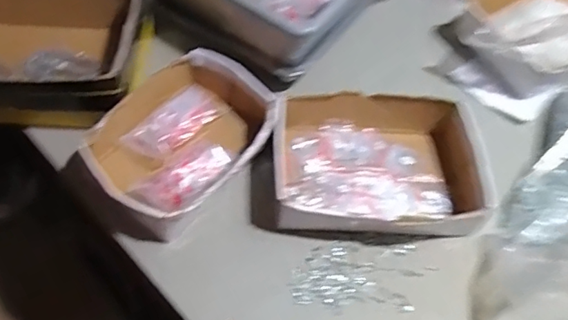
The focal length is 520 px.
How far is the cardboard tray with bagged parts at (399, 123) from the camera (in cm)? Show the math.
Edges: (250, 174), (492, 183)
True size ≈ 30.1 cm
Apparent size = √((492 - 250)² + (183 - 174)²) = 242 px
Distance = focal length · true size / apparent size = 520 · 30.1 / 242 = 64.7 cm
